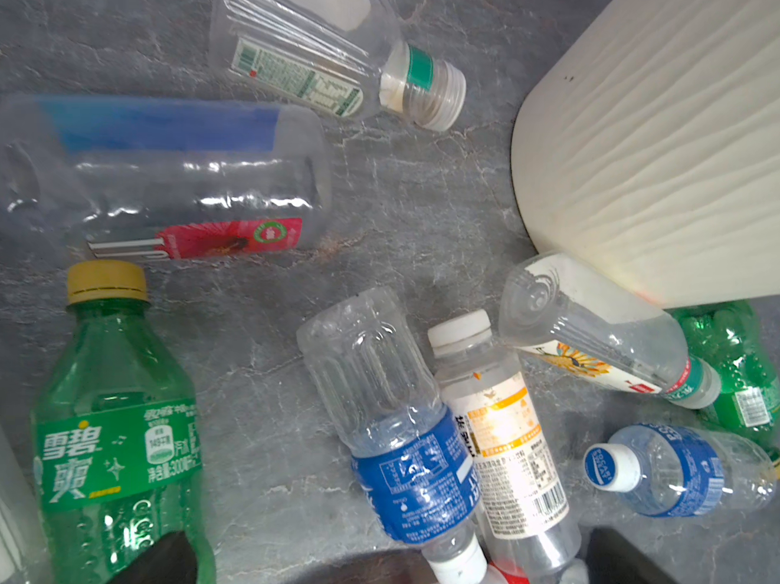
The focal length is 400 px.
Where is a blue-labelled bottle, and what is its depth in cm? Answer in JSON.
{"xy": [411, 461], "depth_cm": 20.0}
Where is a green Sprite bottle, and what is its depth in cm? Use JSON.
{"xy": [116, 407], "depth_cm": 15.8}
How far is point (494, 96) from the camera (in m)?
0.341
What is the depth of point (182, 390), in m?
0.181
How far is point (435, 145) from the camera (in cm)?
31.0
